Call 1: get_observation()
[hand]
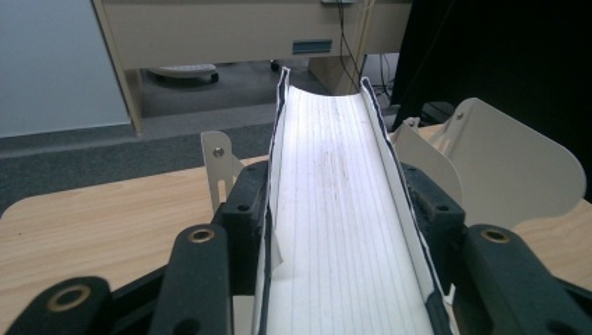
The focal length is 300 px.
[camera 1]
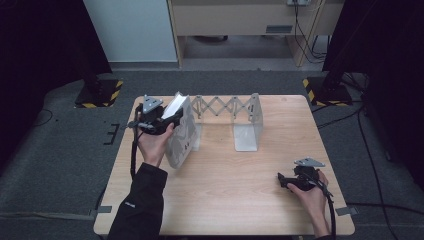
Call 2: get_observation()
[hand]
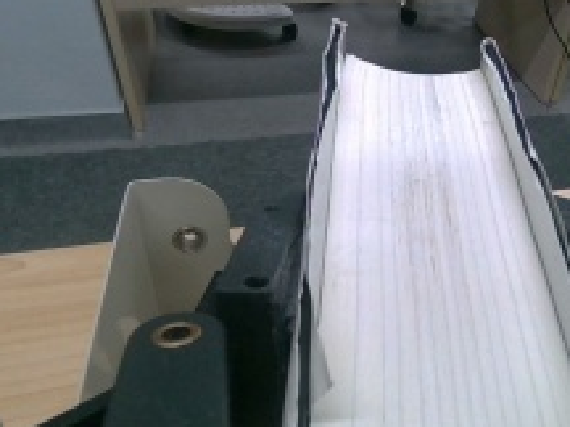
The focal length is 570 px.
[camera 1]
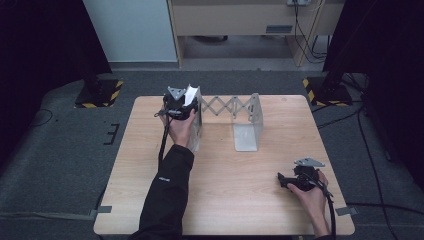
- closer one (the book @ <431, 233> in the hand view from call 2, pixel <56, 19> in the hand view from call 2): the book @ <431, 233> in the hand view from call 2
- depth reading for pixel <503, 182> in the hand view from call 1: 0.33 m
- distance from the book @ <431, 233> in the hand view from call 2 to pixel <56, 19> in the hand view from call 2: 1.46 m
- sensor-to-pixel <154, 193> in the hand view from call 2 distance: 0.16 m
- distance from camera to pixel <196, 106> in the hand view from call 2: 1.65 m
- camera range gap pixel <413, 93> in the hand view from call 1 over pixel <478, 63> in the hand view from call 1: 0.21 m
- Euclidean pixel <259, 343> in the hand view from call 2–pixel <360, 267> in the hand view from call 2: 0.02 m
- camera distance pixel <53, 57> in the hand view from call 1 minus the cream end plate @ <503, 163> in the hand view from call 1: 0.89 m
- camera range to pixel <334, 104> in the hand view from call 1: 0.15 m
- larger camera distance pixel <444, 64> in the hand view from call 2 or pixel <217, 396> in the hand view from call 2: pixel <444, 64> in the hand view from call 2
